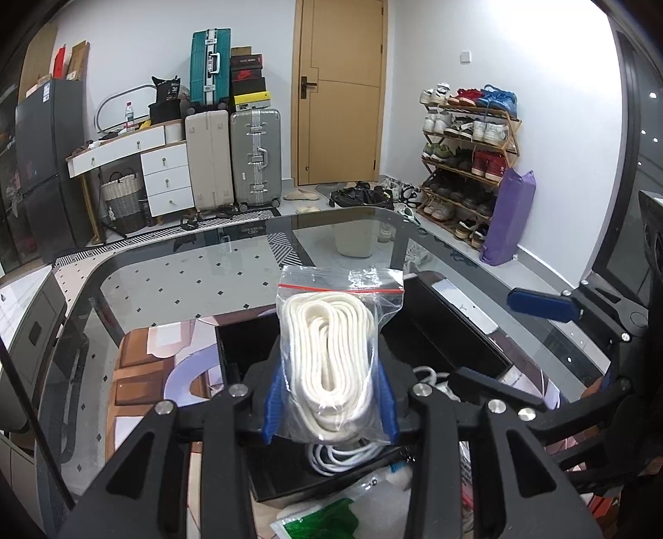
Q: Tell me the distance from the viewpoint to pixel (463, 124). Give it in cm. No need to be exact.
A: Approx. 118 centimeters
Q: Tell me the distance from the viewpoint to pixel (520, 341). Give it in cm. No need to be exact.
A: Approx. 24 centimeters
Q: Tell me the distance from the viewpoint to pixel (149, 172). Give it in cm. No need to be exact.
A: Approx. 129 centimeters
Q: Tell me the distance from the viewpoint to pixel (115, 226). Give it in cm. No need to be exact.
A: Approx. 143 centimeters
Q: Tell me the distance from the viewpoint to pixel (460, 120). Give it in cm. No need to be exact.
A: Approx. 123 centimeters
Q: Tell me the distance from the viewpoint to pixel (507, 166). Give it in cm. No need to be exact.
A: Approx. 107 centimeters
